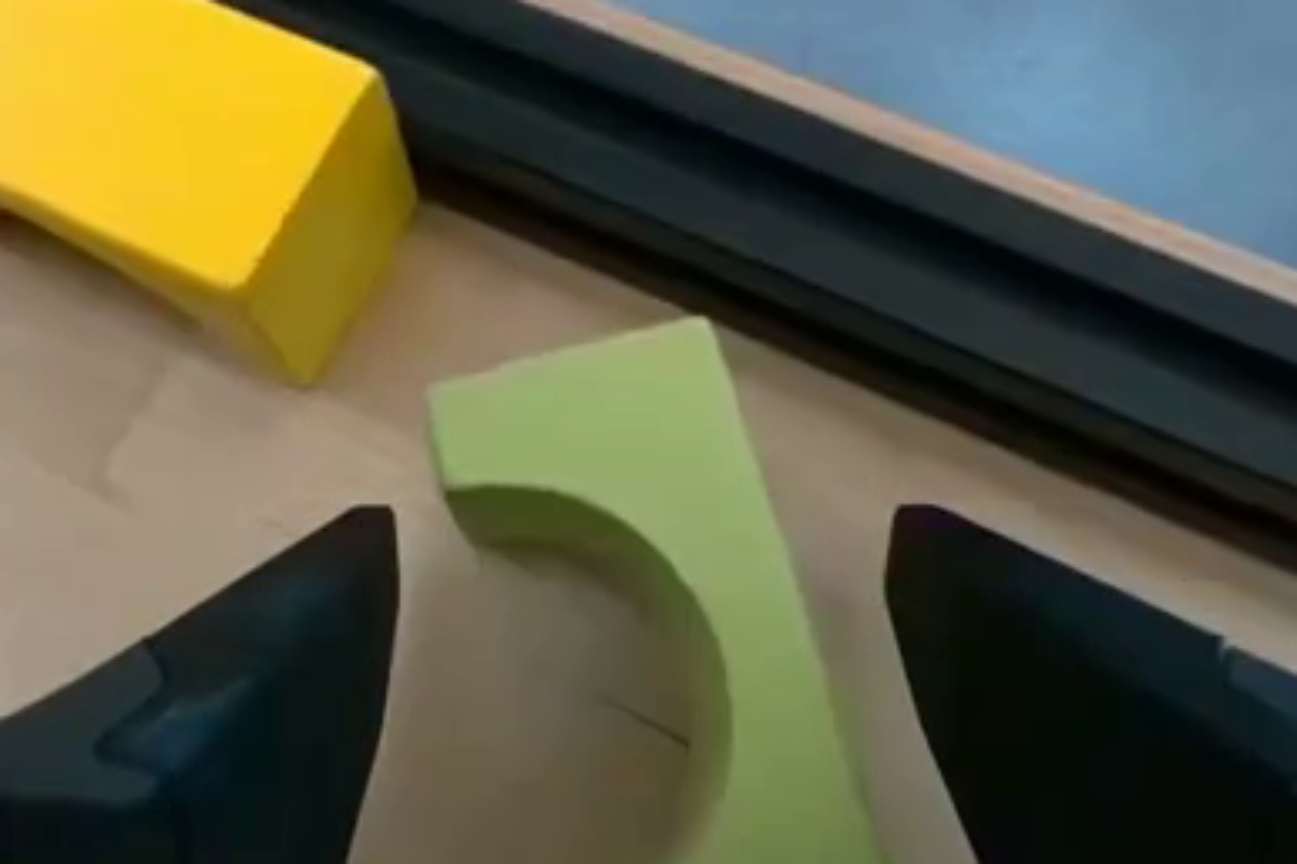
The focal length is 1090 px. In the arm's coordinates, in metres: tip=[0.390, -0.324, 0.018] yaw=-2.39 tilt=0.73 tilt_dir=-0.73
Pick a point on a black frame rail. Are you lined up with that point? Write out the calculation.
Black frame rail: pixel (821, 250)
Spot straight below the gripper: (651, 555)
Gap right in the picture ≈ 0.019 m
Gap up in the picture ≈ 0.032 m
Picture right, in the arm's axes = (cos(yaw), sin(yaw)) = (cos(-2.39), sin(-2.39)) = (-0.731, -0.683)
Picture up, in the arm's axes = (-sin(yaw), cos(yaw)) = (0.683, -0.731)
Move = gap right × picture right + gap up × picture up = 0.019 × (-0.731, -0.683) + 0.032 × (0.683, -0.731) = (0.008, -0.036) m
Target = tip + move = (0.390, -0.324) + (0.008, -0.036) = (0.398, -0.360) m
Length of the move = √(0.008² + (-0.036)²) = 0.037 m
Lined up (within 0.02 m)? 0.037 ≥ 0.02, so no
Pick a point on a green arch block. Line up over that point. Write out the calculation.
Green arch block: pixel (603, 452)
Spot straight below the gripper: (651, 555)
Gap right in the picture ≈ -0.005 m
Gap up in the picture ≈ 0.008 m
Picture right, in the arm's axes = (cos(yaw), sin(yaw)) = (cos(-2.39), sin(-2.39)) = (-0.731, -0.683)
Picture up, in the arm's axes = (-sin(yaw), cos(yaw)) = (0.683, -0.731)
Move = gap right × picture right + gap up × picture up = -0.005 × (-0.731, -0.683) + 0.008 × (0.683, -0.731) = (0.009, -0.002) m
Target = tip + move = (0.390, -0.324) + (0.009, -0.002) = (0.399, -0.326) m
Length of the move = √(0.009² + (-0.002)²) = 0.009 m
Lined up already (within 0.02 m)? 0.009 < 0.02, so yes
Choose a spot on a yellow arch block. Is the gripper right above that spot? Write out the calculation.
Yellow arch block: pixel (119, 126)
Spot straight below the gripper: (651, 555)
Gap right in the picture ≈ -0.055 m
Gap up in the picture ≈ 0.043 m
Picture right, in the arm's axes = (cos(yaw), sin(yaw)) = (cos(-2.39), sin(-2.39)) = (-0.731, -0.683)
Picture up, in the arm's axes = (-sin(yaw), cos(yaw)) = (0.683, -0.731)
Move = gap right × picture right + gap up × picture up = -0.055 × (-0.731, -0.683) + 0.043 × (0.683, -0.731) = (0.070, 0.006) m
Target = tip + move = (0.390, -0.324) + (0.070, 0.006) = (0.460, -0.318) m
Length of the move = √(0.070² + 0.006²) = 0.070 m
Lined up (within 0.02 m)? 0.070 ≥ 0.02, so no
